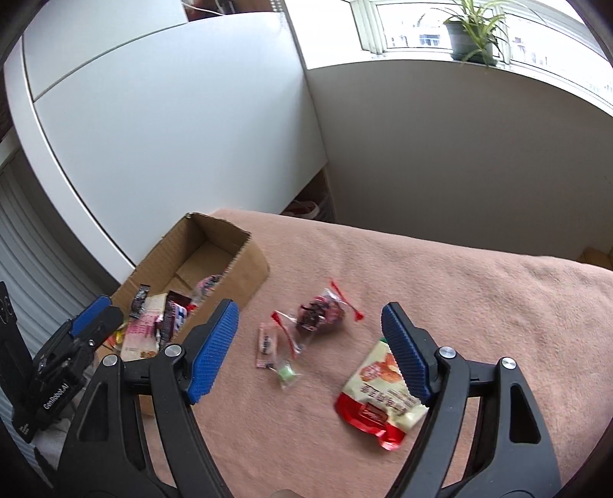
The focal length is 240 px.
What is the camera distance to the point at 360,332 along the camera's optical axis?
21.0 cm

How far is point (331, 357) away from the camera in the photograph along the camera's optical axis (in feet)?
0.657

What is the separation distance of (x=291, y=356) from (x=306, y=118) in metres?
0.610

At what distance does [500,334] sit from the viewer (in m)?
0.154

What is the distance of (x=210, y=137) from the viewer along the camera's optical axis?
393 millimetres

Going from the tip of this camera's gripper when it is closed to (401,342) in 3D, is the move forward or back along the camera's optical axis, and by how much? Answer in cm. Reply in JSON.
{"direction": "back", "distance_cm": 4.2}

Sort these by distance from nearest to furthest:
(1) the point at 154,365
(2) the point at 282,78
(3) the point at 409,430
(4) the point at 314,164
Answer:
(1) the point at 154,365
(3) the point at 409,430
(2) the point at 282,78
(4) the point at 314,164

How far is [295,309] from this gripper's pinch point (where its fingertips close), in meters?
0.124

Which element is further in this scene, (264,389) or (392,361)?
(264,389)

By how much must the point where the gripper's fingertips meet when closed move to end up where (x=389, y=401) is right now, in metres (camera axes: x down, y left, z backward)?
(0.087, -0.064, -0.017)

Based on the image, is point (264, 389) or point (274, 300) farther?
point (274, 300)

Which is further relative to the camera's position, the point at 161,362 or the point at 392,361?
the point at 392,361

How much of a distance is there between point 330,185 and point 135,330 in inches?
28.76

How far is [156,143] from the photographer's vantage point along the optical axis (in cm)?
30.8

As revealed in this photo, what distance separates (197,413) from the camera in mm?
184

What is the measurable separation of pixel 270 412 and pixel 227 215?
0.346 meters

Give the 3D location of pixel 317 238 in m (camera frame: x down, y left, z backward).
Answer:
(-0.007, -0.014, -0.313)

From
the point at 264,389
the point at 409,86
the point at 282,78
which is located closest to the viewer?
the point at 264,389

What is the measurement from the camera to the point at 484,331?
16.4 centimetres

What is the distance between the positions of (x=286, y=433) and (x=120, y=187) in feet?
1.275

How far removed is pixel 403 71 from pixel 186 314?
630 mm

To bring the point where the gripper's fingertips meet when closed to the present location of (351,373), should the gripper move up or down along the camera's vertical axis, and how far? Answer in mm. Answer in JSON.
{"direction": "down", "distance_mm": 78}

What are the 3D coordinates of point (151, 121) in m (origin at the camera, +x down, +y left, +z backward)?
(-0.199, 0.253, -0.286)

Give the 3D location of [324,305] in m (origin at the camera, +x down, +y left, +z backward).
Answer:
(0.056, -0.016, -0.206)

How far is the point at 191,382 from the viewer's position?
2.43 inches

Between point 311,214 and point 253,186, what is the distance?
0.306 meters

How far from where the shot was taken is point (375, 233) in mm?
295
